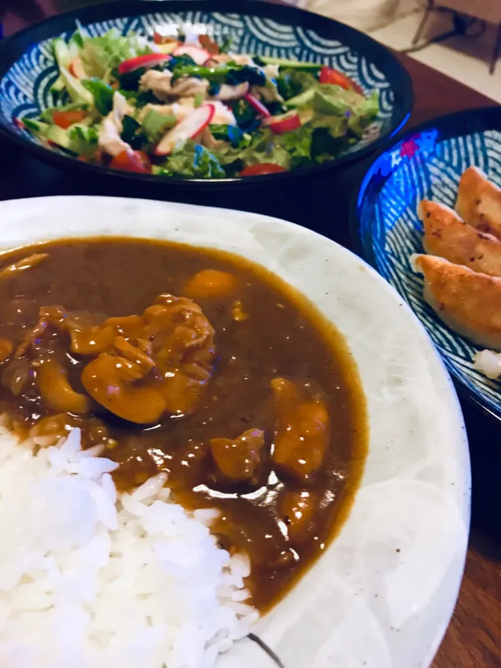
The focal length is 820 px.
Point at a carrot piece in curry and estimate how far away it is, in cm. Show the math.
Location: (210, 284)
Edges: (185, 288), (236, 281)
Span in the image = √((236 - 185)² + (288 - 281)²) = 51 px
Physical span ≈ 2.5 cm
Distance from the camera = focal length × physical span / span in the image = 820 × 2.5 / 51 = 40.2 cm
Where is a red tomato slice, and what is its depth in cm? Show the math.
Location: (262, 169)
Edges: (240, 172), (284, 167)
Span in the image = √((284 - 240)² + (172 - 167)²) = 44 px
Physical span ≈ 2.7 cm
Distance from the camera = focal length × physical span / span in the image = 820 × 2.7 / 44 = 50.3 cm
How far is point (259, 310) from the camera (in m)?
0.395
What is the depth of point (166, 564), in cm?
33.3
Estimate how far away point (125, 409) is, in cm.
35.4
